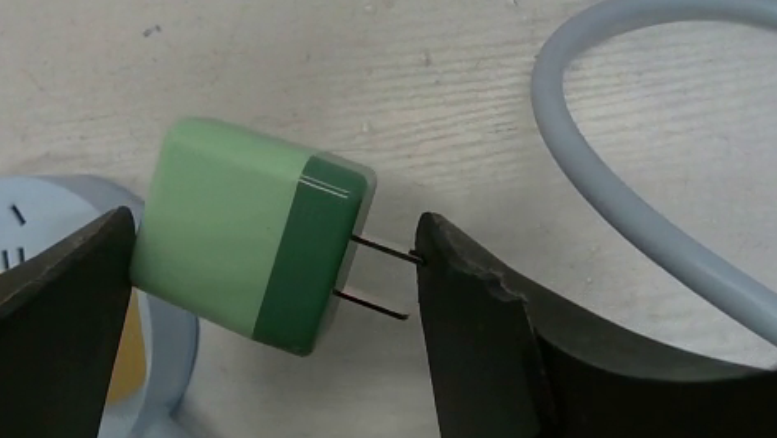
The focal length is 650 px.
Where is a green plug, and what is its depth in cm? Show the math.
Location: (254, 218)
Edges: (147, 204), (349, 265)
Apparent size = sqrt((349 - 147)^2 + (265 - 204)^2) = 211 px
Physical size: about 4.4 cm
Depth = focal length * physical size / apparent size = 650 * 4.4 / 211 = 13.6 cm
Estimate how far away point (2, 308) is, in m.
0.088
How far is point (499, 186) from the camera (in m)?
0.189
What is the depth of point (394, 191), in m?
0.198
